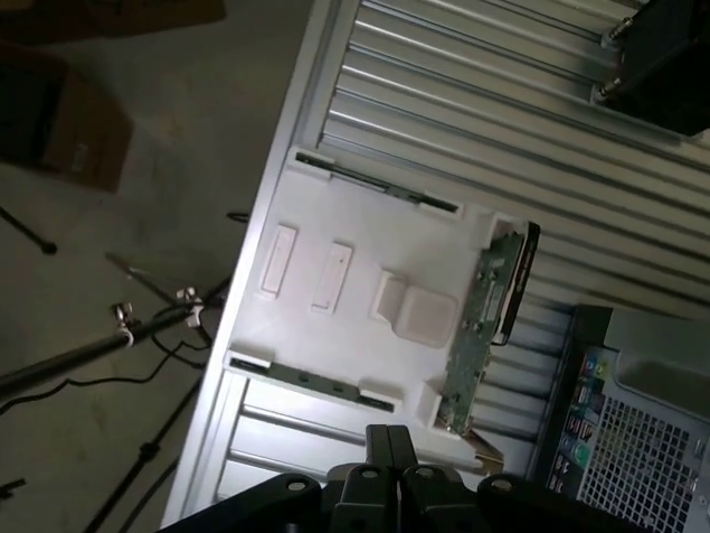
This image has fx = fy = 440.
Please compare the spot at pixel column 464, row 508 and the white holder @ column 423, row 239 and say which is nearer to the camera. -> the spot at pixel column 464, row 508
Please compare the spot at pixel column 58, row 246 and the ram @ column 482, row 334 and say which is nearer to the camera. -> the ram @ column 482, row 334
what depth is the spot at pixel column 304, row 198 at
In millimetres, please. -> ~363 millimetres
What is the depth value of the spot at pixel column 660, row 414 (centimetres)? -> ~28.2 centimetres
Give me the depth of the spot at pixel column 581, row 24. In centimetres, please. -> ~39.0 centimetres
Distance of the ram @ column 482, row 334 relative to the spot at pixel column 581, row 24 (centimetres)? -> ~29.5 centimetres
